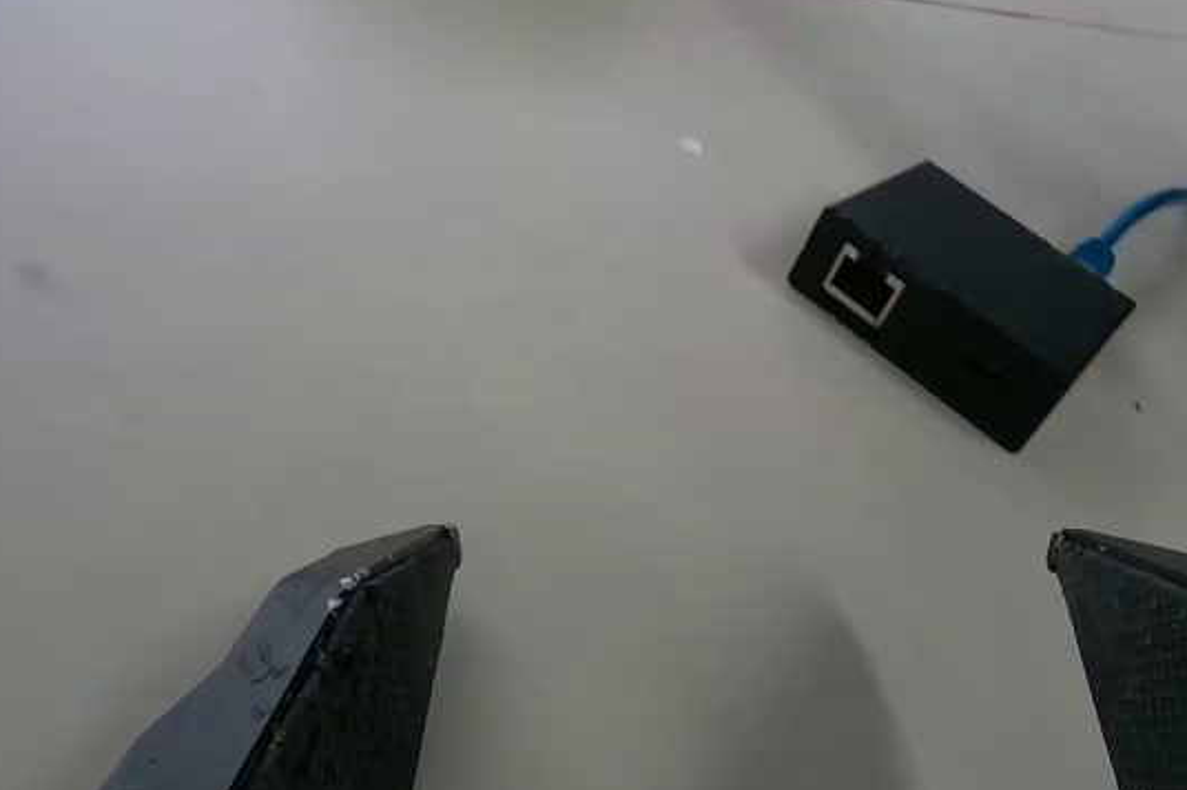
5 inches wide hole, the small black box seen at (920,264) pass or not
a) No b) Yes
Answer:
b
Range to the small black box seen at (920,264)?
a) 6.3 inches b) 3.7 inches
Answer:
a
